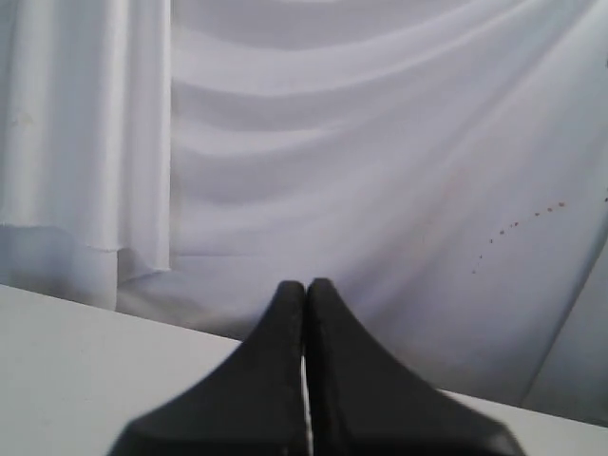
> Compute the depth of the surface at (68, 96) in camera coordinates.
That's 79.8 centimeters.
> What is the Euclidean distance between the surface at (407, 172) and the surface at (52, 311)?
About 62.8 centimeters, straight-line.
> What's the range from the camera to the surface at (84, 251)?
That's 85.1 centimeters.
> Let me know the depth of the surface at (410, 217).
It's about 86.2 centimeters away.
